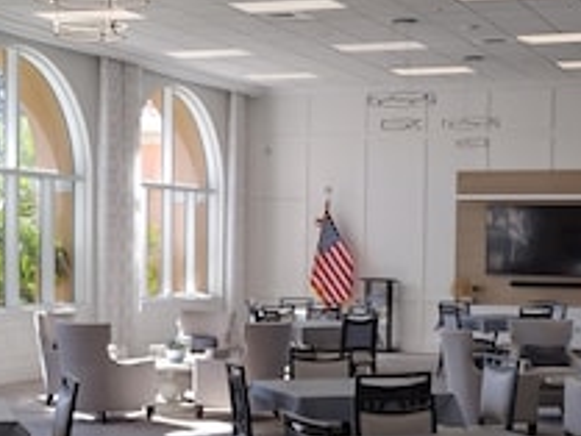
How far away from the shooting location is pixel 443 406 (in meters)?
7.81

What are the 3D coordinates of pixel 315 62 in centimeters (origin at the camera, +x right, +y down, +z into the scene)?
(32, -197, 1673)

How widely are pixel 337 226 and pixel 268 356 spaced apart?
8.23m

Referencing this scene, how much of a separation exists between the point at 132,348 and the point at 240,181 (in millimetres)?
4058

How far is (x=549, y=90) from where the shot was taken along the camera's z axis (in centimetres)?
1806

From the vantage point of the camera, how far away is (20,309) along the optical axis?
1477cm

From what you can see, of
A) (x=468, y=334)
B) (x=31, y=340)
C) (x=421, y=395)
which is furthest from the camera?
(x=31, y=340)

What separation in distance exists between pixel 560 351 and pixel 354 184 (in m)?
8.19

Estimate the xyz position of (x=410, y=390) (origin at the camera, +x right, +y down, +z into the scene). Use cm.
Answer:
(63, 90, 681)

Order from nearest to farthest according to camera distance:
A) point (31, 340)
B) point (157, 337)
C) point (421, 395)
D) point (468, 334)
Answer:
1. point (421, 395)
2. point (468, 334)
3. point (31, 340)
4. point (157, 337)

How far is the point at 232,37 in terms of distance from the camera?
1485cm

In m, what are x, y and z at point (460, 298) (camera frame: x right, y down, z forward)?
(2.41, 1.15, 18.55)

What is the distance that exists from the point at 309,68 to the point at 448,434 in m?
11.7

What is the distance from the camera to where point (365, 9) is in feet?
42.1

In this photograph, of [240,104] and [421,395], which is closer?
[421,395]

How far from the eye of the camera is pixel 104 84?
1588 cm

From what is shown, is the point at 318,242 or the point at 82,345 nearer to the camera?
the point at 82,345

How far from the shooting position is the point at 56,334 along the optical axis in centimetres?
1135

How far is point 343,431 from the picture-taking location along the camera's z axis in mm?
6294

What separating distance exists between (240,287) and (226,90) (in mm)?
2921

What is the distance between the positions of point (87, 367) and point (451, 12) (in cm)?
499

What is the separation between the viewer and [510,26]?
44.9 feet

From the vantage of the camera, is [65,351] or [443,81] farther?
[443,81]
